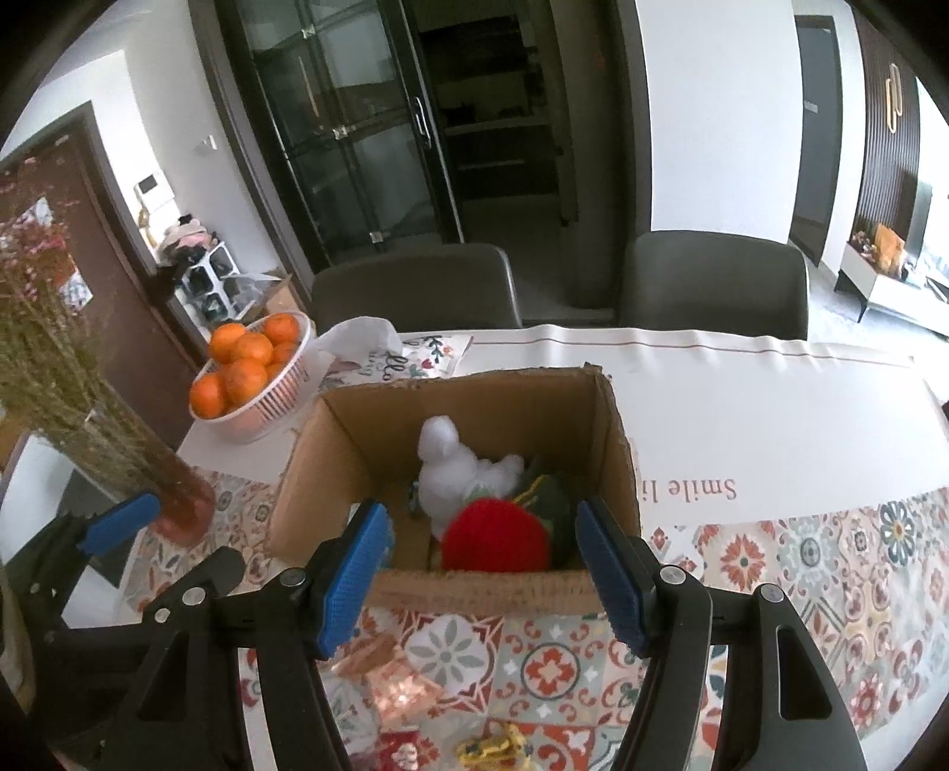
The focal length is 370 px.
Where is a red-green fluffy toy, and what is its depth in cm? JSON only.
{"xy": [492, 537], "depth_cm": 21.9}
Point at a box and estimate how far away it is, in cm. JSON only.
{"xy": [357, 445], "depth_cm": 34.3}
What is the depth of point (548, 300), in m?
1.735
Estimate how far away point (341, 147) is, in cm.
110.9
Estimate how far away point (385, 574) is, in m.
0.182
